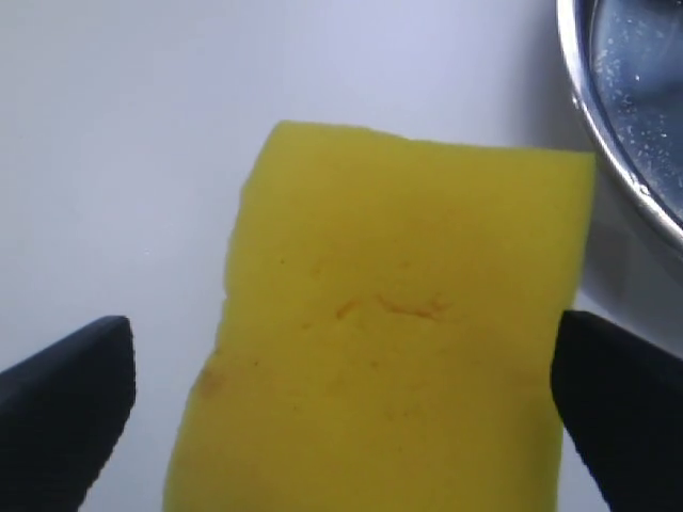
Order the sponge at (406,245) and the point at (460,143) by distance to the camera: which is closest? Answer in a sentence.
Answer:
Comparing how far the sponge at (406,245) and the point at (460,143) are from the camera, the nearer is the sponge at (406,245).
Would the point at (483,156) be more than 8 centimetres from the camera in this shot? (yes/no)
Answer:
Yes.
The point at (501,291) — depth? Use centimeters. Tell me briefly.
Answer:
The depth of the point at (501,291) is 14.5 centimetres.
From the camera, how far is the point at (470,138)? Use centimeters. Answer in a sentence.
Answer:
The distance between the lens and the point at (470,138) is 22.1 centimetres.
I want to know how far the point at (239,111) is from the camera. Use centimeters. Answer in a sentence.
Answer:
The camera is separated from the point at (239,111) by 23.0 centimetres.
